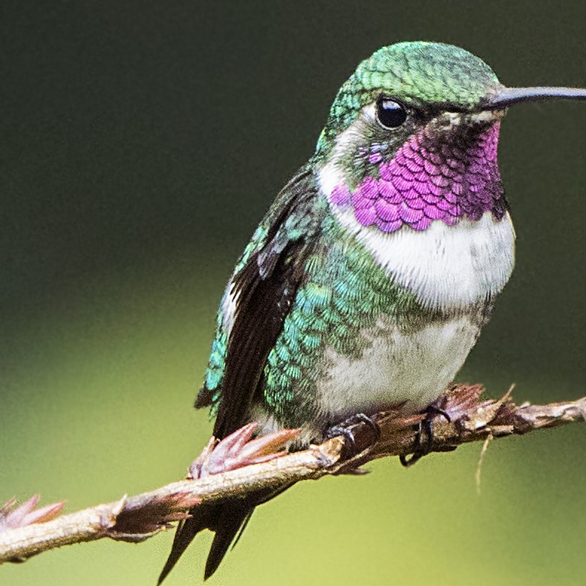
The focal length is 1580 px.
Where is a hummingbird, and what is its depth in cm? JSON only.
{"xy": [367, 263], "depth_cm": 17.8}
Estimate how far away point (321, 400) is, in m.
0.182
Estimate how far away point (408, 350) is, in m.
0.179
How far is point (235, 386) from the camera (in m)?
0.178
